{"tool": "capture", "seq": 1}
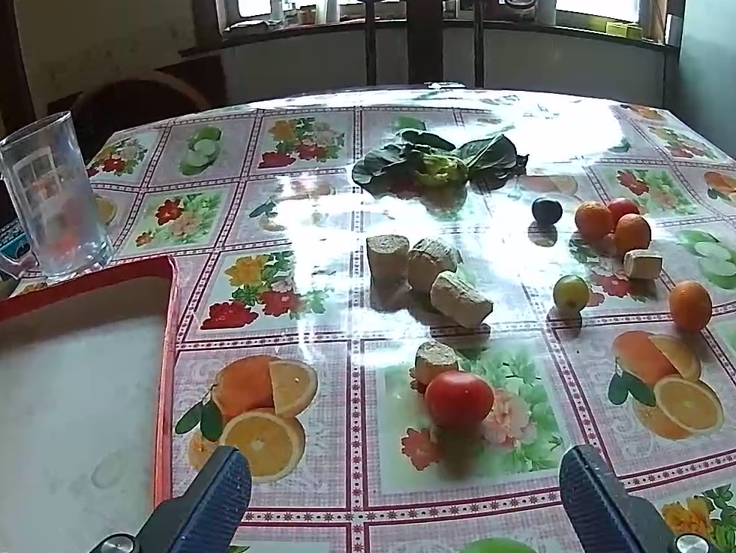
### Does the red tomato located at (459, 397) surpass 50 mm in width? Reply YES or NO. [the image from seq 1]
NO

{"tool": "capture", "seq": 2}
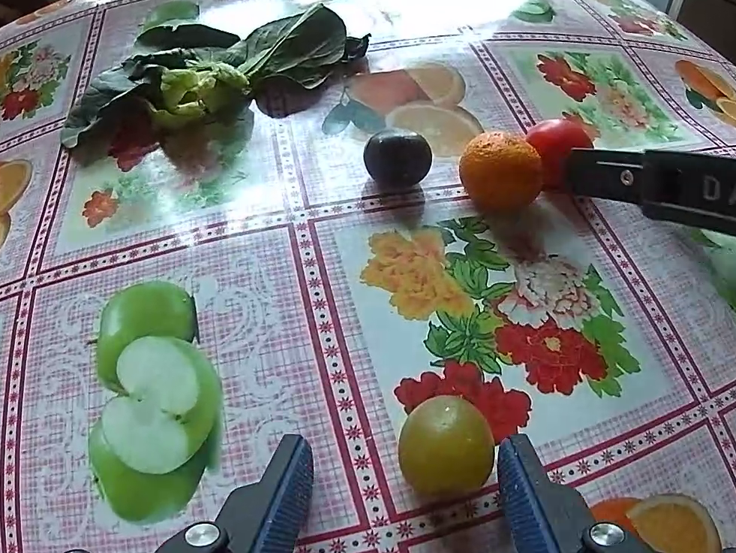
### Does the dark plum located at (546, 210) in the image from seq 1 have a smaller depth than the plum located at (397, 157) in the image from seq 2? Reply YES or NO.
NO

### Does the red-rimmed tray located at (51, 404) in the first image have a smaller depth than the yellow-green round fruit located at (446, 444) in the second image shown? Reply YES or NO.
NO

